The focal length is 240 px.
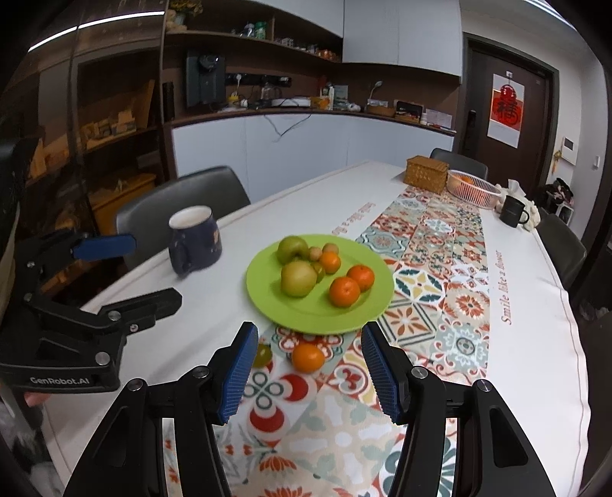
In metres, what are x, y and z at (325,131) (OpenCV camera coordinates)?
(0.117, -0.964, 1.532)

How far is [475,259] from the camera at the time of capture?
43.2cm

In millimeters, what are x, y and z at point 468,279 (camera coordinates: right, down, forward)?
(303, 31, 377)

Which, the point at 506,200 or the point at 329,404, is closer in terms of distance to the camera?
the point at 329,404

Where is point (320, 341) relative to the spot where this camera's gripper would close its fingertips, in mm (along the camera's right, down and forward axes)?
(12, 59, 149)

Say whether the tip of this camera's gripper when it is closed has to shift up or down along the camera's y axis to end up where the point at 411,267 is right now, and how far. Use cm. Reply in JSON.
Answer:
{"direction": "up", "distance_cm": 2.9}

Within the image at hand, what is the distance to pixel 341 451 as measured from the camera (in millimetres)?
169

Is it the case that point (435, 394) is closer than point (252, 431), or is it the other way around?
point (435, 394)

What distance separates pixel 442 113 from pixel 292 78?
1.313 meters

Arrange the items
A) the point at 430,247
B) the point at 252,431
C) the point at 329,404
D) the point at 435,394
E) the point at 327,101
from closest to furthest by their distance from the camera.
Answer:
the point at 435,394 → the point at 252,431 → the point at 329,404 → the point at 430,247 → the point at 327,101

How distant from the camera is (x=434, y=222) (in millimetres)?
562

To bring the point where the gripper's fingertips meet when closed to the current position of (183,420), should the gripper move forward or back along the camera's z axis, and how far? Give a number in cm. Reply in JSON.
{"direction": "back", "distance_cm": 7.8}

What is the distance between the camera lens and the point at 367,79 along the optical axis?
1.685m

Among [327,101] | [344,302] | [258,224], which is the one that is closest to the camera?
[344,302]

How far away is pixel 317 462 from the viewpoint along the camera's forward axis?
0.528ft

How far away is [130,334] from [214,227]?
298 mm

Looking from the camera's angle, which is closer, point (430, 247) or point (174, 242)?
point (174, 242)

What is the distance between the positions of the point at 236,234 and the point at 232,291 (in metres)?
0.176

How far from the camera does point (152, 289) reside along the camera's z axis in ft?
1.090

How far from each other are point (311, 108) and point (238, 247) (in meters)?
1.411

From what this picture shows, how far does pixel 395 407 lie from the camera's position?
6.7 centimetres

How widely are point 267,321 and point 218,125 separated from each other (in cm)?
97.4

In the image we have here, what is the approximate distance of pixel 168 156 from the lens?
0.808 meters

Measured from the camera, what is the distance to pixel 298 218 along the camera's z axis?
540mm

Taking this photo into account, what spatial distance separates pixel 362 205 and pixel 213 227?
0.404 m

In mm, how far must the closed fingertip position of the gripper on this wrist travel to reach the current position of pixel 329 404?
138

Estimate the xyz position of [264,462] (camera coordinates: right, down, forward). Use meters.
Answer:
(-0.042, 0.185, 0.158)
